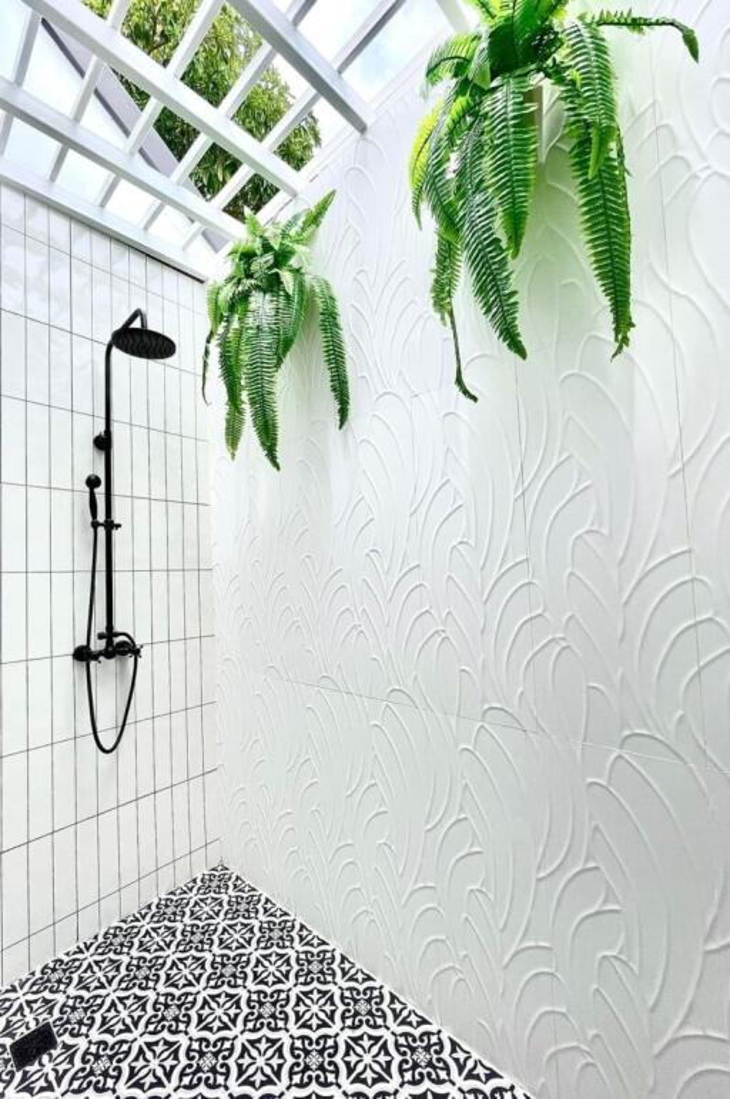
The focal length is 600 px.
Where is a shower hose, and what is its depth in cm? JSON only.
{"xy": [117, 652], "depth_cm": 167.6}
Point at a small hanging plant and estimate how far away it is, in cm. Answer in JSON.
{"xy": [271, 322], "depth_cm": 142.1}
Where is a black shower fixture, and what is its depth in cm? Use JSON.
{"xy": [104, 442], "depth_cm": 169.2}
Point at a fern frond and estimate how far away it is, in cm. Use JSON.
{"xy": [605, 221], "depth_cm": 90.8}
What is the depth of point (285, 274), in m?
1.43
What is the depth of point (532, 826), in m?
1.14
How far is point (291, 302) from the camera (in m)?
1.42
